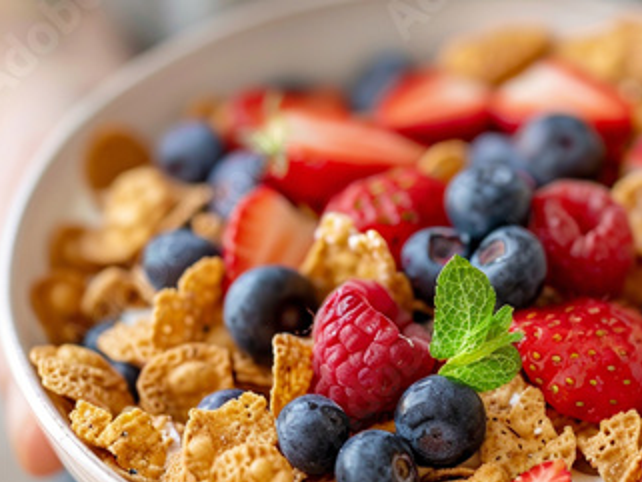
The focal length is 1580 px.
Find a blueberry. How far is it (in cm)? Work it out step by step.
Location: (269, 309)
Edges: (233, 339), (305, 277)
Size in the image = √((305 − 233)² + (339 − 277)²) = 95 px
Real size ≈ 1.7 cm
Distance = focal length × real size ÷ size in the image = 1580 × 1.7 ÷ 95 = 28.3 cm
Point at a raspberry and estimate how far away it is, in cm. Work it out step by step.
Location: (367, 351)
Edges: (357, 281), (375, 417)
Size in the image = √((375 − 357)² + (417 − 281)²) = 137 px
Real size ≈ 2.3 cm
Distance = focal length × real size ÷ size in the image = 1580 × 2.3 ÷ 137 = 26.5 cm
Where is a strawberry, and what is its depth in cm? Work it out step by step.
Location: (327, 155)
Edges: (255, 149), (423, 153)
Size in the image = √((423 − 255)² + (153 − 149)²) = 168 px
Real size ≈ 3.4 cm
Distance = focal length × real size ÷ size in the image = 1580 × 3.4 ÷ 168 = 32.0 cm
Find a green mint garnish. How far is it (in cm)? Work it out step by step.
Location: (473, 329)
Edges: (451, 261), (493, 389)
Size in the image = √((493 − 451)² + (389 − 261)²) = 135 px
Real size ≈ 2.2 cm
Distance = focal length × real size ÷ size in the image = 1580 × 2.2 ÷ 135 = 25.7 cm
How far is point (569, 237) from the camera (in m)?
0.284
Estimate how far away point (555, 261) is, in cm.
28.5
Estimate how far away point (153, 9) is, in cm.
42.4
